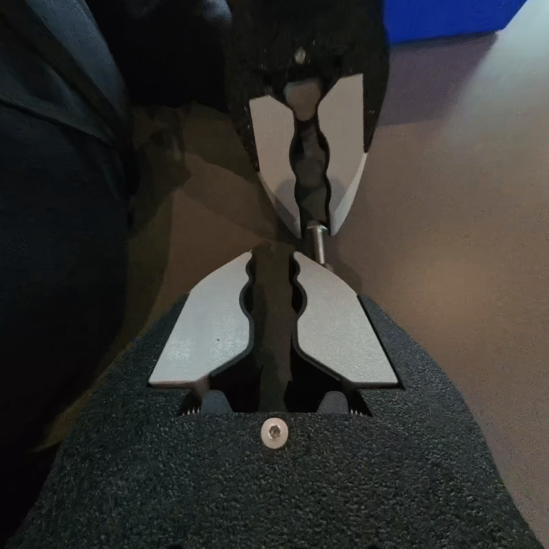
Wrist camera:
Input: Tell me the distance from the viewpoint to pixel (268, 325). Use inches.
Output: About 6.3 inches.
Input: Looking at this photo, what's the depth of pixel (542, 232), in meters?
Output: About 0.187 meters.
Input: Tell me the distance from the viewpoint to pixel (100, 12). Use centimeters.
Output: About 17.7 centimeters.
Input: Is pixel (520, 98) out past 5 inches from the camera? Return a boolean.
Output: True
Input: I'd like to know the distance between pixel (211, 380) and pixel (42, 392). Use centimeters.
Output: About 11.6 centimeters.
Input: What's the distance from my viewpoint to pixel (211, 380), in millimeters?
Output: About 63 millimeters.
